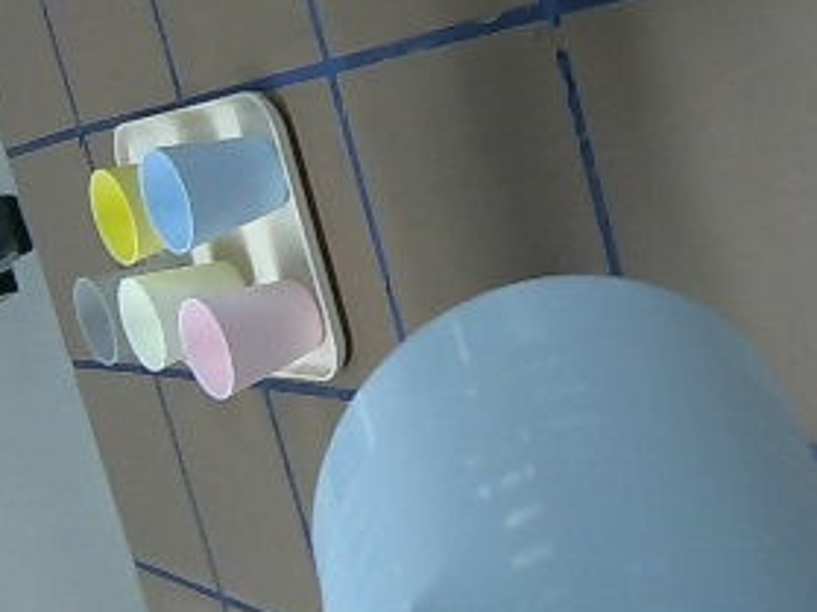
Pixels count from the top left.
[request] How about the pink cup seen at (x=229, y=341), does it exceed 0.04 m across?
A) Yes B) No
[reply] A
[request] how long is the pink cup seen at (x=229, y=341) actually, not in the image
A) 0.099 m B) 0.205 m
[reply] A
